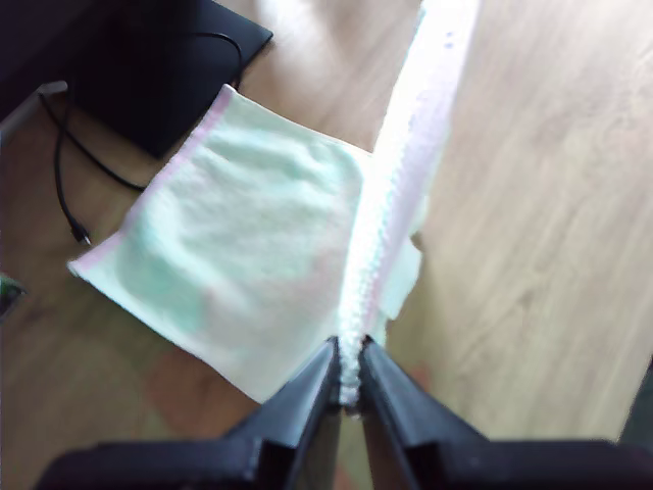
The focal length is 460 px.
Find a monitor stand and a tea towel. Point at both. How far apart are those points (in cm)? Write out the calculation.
Monitor stand: at (154, 71), depth ≈ 47.4 cm
Tea towel: at (246, 246), depth ≈ 40.4 cm
Gap across the image ≈ 20.8 cm
Depth gap = 47.4 - 40.4 = 7.0 cm
Straight-line distance = sqrt(gap across the image^2 + depth gap^2) = sqrt(20.8^2 + 7.0^2) = 21.9 cm
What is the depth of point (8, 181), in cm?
45.2
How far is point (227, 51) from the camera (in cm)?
47.6
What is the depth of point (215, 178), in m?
0.432
